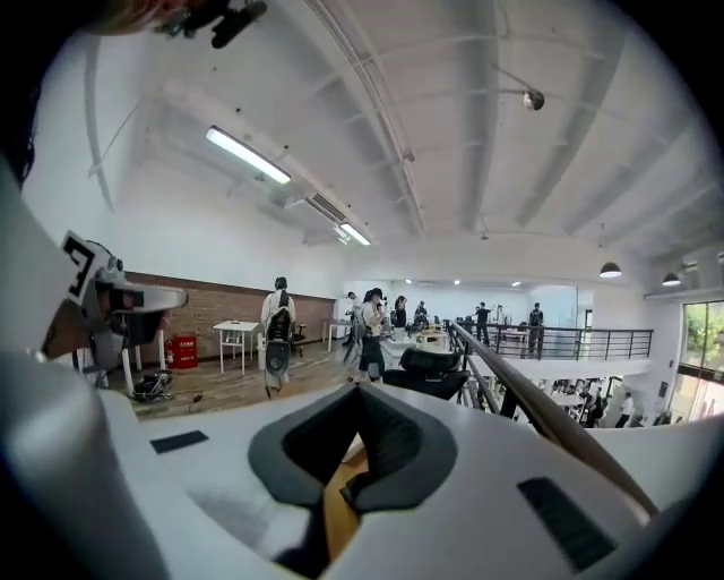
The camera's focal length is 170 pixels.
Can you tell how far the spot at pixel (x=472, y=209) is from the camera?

303 centimeters.

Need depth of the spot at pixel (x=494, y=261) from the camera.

Its depth is about 345 centimeters.

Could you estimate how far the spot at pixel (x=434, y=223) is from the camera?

Roughly 383 centimeters.

